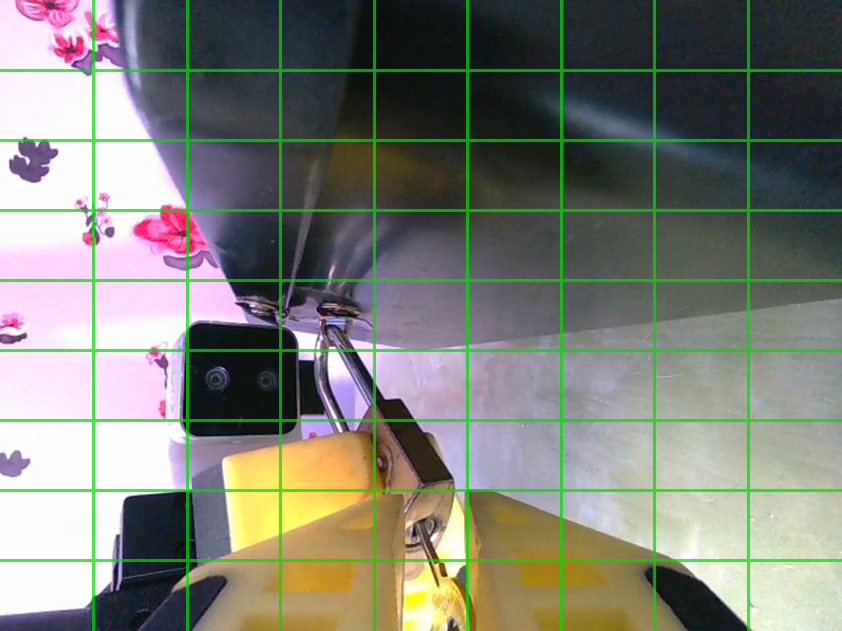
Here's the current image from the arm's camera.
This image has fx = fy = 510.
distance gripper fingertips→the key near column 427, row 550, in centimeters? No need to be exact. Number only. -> 2
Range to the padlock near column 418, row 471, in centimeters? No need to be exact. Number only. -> 10
